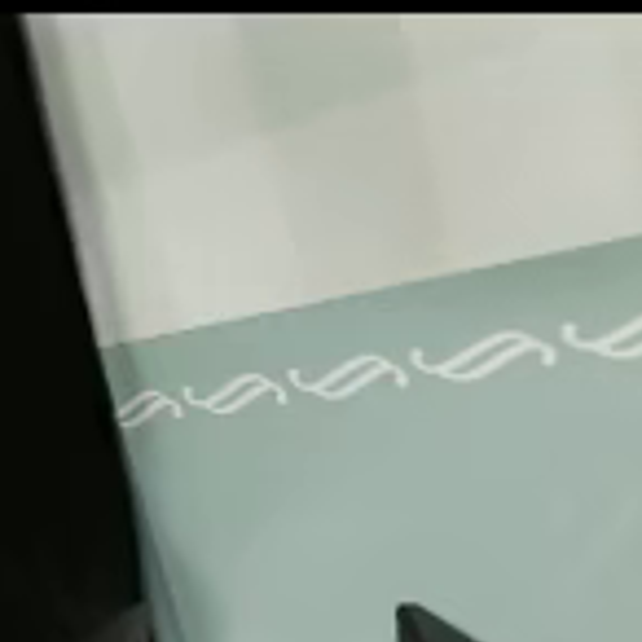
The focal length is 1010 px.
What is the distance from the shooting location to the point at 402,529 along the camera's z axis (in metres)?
0.254

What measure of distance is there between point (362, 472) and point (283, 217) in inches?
2.64

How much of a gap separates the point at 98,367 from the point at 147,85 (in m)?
0.083

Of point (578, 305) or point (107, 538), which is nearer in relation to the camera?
point (578, 305)

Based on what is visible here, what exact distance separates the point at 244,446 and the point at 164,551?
0.172ft

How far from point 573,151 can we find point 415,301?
0.049 m

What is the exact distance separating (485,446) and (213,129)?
10.2 cm

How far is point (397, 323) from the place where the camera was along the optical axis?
0.789 ft

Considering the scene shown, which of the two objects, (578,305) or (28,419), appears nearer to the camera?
(578,305)

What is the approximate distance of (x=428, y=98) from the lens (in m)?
0.224

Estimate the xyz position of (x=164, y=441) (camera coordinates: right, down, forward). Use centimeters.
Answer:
(-4.6, 3.5, 29.1)

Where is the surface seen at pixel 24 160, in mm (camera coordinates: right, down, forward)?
(-83, -45, 285)

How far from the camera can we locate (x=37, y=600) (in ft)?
1.074

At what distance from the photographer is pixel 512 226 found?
22.0 cm

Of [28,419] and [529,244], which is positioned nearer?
[529,244]

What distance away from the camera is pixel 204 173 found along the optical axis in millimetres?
260

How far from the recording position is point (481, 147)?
0.722ft

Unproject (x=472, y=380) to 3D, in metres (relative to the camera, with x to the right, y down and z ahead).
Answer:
(0.035, 0.014, 0.233)

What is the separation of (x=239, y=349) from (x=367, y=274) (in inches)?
1.78

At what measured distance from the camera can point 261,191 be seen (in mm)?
252

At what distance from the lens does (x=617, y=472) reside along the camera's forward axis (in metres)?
0.219
